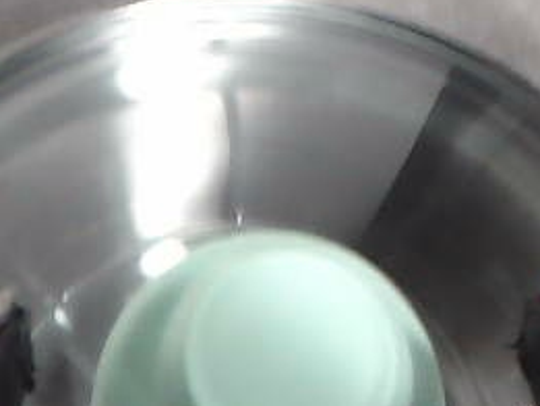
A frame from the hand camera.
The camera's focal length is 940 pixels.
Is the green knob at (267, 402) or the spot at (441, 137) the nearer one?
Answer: The green knob at (267, 402).
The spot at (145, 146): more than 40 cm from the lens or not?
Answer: No.
